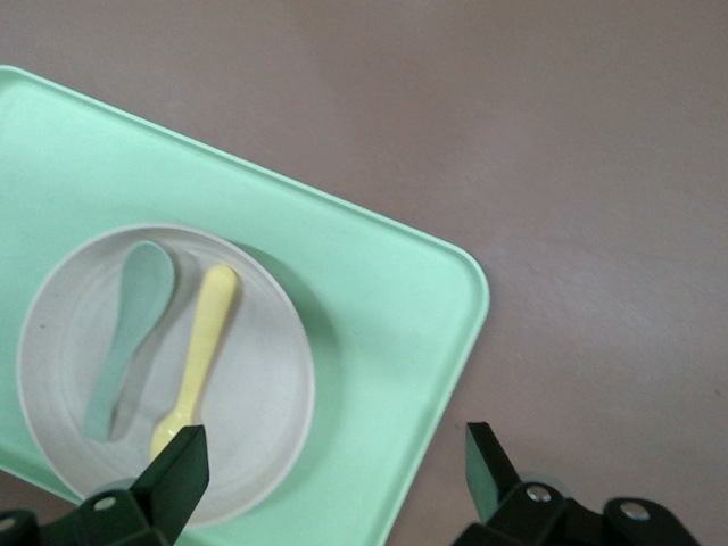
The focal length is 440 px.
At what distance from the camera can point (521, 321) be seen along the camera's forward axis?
28.2cm

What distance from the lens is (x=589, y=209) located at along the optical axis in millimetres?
275

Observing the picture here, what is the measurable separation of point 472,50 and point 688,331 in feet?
0.731

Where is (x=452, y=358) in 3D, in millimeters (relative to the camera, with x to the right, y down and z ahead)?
(55, 54, 283)

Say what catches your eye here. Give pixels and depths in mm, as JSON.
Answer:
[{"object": "plate", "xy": [251, 386], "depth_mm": 298}]

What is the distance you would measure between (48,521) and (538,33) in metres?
0.477

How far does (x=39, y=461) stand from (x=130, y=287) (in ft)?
0.497

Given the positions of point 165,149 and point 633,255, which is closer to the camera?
point 633,255

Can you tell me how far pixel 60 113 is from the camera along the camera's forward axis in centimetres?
30.6

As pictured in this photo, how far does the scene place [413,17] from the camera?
0.279 m

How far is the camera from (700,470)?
0.907ft

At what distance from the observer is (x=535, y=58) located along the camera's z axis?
10.75 inches

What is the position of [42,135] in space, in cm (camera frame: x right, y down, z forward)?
(-22.9, -9.8, 30.8)

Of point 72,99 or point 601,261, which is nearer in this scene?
point 601,261

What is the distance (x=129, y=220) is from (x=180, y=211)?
3.8cm

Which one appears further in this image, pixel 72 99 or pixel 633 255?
pixel 72 99

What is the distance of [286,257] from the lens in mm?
292

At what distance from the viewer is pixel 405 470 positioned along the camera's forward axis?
288 millimetres
